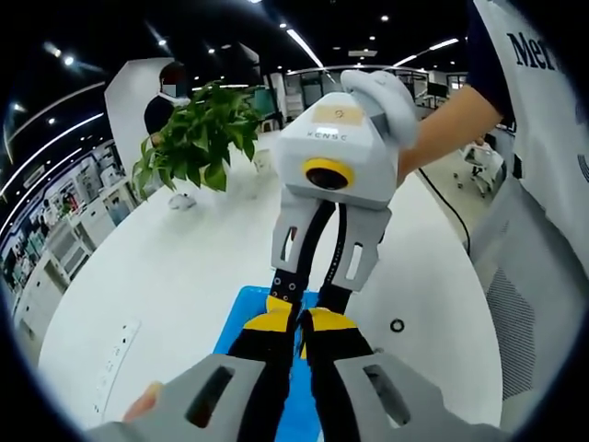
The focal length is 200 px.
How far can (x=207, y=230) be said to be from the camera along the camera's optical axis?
0.447 meters

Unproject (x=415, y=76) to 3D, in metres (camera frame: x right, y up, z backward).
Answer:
(3.608, 4.452, -3.877)

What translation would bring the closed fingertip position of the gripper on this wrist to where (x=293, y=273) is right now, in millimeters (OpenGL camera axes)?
(-7, 20, -26)

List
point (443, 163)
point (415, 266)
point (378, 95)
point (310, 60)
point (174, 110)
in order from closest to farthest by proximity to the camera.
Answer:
1. point (378, 95)
2. point (415, 266)
3. point (174, 110)
4. point (443, 163)
5. point (310, 60)

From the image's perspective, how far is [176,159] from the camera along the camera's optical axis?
38.4cm

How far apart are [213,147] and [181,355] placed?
0.433 m

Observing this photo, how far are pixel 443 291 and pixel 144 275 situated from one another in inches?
23.18

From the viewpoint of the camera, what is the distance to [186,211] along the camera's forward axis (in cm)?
56.3

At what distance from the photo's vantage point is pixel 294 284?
13.9cm

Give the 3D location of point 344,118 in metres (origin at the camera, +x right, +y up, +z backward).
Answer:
(0.024, 0.053, -0.087)

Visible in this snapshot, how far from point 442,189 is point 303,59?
531.0cm

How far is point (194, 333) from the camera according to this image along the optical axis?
0.224 meters

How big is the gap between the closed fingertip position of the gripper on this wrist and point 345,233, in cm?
6.3

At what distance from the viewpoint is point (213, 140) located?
40.4 cm

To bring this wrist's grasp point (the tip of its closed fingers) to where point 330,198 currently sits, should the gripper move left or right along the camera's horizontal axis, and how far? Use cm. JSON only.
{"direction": "right", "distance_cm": 1.9}

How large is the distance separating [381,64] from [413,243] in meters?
6.585

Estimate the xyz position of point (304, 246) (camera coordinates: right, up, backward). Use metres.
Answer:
(0.005, -0.019, -0.146)

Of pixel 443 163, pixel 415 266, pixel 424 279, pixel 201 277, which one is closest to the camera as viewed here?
pixel 424 279

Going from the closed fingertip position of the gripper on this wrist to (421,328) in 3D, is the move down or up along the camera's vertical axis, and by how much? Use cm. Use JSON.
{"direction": "down", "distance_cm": 7.8}

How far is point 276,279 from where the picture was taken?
0.142 meters

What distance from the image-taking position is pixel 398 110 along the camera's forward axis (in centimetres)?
8.3

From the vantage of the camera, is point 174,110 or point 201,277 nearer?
point 201,277

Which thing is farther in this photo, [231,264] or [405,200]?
[405,200]

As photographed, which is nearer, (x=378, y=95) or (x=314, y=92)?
(x=378, y=95)

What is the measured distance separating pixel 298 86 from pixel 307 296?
667.6 centimetres

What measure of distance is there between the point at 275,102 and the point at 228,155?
1.349m

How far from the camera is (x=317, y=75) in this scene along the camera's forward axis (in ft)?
15.922
